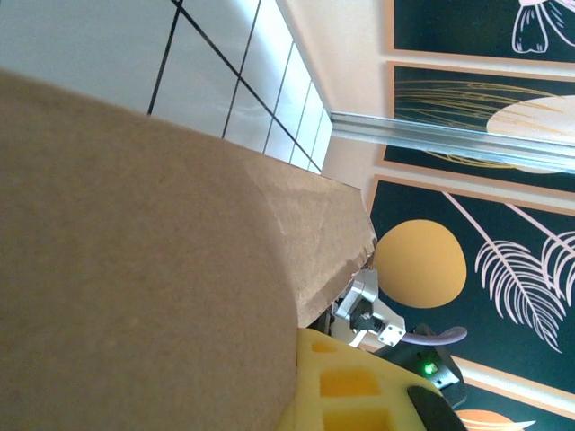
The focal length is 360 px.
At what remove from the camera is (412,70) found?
51.7 centimetres

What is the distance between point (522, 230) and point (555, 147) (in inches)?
6.25

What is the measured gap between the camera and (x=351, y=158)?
2.537 feet

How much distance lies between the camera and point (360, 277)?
11.78 inches

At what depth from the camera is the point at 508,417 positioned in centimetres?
63.4

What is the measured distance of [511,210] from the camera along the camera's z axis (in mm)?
674

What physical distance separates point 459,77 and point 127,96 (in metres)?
0.467

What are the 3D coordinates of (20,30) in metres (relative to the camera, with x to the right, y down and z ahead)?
(-0.117, -0.083, 0.156)

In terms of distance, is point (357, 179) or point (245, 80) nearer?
point (245, 80)

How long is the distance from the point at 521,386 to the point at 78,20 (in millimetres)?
810

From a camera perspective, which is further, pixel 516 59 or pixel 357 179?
pixel 357 179

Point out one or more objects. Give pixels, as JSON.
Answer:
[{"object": "cardboard", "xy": [135, 269]}]

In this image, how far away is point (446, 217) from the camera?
70.7 centimetres

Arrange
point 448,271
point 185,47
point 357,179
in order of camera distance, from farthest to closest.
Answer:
point 357,179
point 448,271
point 185,47

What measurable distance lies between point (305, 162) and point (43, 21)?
0.455 metres

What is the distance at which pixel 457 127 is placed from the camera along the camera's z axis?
67.8cm

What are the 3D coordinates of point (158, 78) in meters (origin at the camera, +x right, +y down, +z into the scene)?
(-0.086, -0.094, 0.240)

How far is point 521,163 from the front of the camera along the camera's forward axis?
67.1cm
